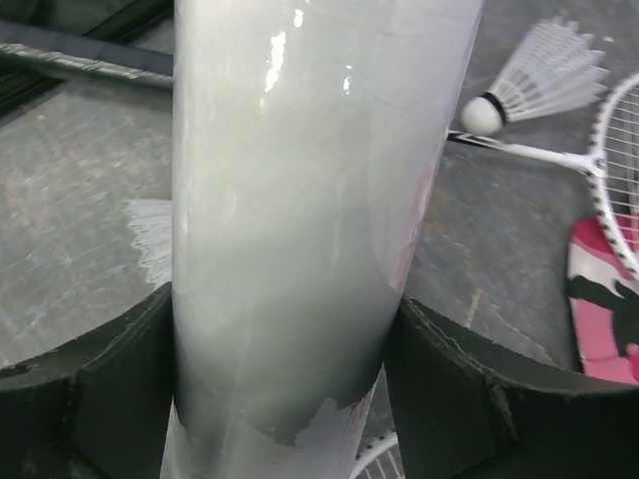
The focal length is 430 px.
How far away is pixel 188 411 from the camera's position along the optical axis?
0.371ft

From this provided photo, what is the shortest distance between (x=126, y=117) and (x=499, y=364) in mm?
263

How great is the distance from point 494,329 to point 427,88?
0.265 m

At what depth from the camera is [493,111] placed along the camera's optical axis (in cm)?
29.2

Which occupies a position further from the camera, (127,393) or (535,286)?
(535,286)

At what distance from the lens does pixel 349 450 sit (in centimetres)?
12.4

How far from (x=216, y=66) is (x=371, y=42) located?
29 mm

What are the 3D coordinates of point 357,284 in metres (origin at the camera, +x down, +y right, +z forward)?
(0.010, 0.008, 0.096)

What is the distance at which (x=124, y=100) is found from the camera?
26.6 cm

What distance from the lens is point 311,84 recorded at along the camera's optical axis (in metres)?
0.077

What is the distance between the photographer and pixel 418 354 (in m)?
0.102

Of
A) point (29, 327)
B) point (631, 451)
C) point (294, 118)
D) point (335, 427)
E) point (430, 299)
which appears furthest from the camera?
point (430, 299)

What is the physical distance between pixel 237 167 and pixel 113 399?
5.1 cm

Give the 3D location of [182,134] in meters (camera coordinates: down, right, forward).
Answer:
(-0.023, -0.030, 0.092)

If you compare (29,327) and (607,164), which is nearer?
(29,327)

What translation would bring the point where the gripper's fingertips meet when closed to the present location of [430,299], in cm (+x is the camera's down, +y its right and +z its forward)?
(2.4, 8.9, 15.4)

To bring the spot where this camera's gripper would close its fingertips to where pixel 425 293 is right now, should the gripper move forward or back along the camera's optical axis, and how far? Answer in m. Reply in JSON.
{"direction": "forward", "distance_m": 0.153}

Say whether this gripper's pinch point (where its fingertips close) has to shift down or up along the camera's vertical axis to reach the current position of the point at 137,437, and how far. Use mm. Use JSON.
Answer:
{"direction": "down", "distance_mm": 27}

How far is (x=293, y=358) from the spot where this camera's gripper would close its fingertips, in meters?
0.052

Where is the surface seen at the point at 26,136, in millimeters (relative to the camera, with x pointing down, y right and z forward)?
(-64, -182, 253)

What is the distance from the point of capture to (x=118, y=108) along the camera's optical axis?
0.871 feet

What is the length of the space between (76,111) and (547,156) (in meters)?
0.308

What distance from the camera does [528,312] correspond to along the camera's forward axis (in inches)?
12.51

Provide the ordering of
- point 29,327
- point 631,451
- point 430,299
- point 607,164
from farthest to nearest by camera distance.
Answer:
point 607,164, point 430,299, point 29,327, point 631,451

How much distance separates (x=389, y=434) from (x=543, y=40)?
0.268m

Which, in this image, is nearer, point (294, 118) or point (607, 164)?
point (294, 118)

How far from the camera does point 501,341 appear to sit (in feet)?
1.024
